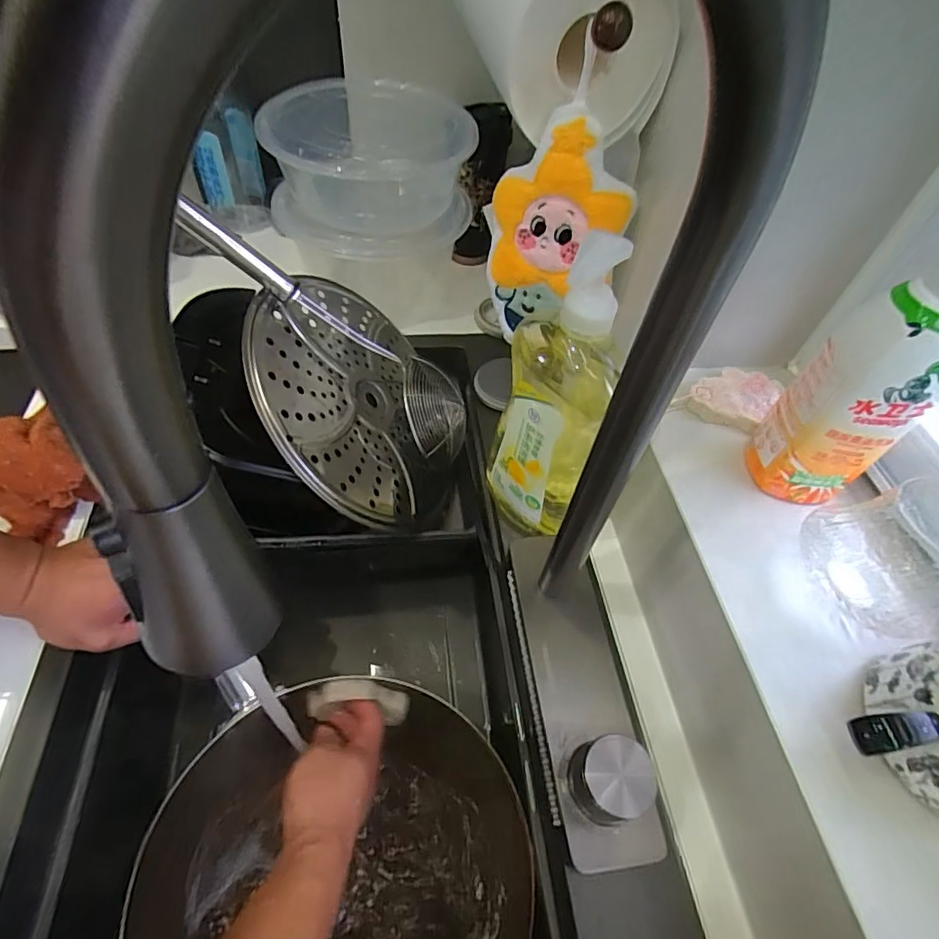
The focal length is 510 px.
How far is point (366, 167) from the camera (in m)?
0.53
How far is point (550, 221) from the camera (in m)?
0.42
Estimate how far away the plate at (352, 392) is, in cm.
52.5
